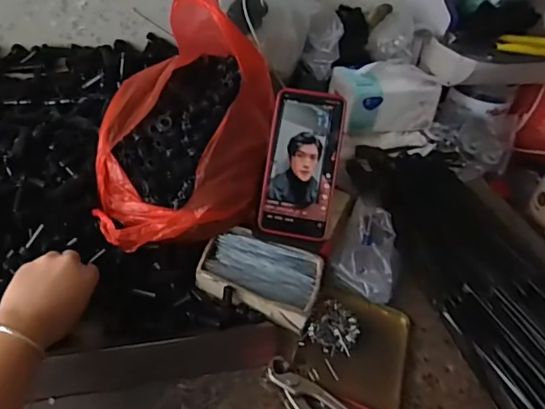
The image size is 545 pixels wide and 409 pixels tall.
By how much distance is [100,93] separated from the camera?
0.713 meters

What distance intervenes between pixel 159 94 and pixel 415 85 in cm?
40.9

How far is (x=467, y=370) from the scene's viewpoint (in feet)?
1.857

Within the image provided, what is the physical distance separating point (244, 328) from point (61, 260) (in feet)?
0.666

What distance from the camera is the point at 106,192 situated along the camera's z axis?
547mm

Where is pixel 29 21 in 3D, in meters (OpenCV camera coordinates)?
(-0.399, -0.299, 0.702)

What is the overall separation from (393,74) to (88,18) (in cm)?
50.0

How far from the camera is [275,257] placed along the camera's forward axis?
595mm

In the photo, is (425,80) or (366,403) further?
(425,80)

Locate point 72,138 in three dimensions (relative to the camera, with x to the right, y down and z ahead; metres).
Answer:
(-0.253, -0.083, 0.570)

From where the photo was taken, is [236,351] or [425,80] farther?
[425,80]

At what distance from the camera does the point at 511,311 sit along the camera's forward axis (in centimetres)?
58.5

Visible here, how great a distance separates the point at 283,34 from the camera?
75.6 centimetres

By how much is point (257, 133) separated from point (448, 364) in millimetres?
310

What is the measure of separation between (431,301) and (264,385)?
0.724 ft

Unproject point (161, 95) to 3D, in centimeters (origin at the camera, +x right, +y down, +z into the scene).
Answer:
(-13.9, -13.6, 57.1)

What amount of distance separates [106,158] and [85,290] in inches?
6.47

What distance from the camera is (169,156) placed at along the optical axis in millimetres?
557

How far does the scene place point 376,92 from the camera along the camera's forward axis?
741 mm

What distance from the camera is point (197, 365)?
520 millimetres

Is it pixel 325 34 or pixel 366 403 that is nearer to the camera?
pixel 366 403
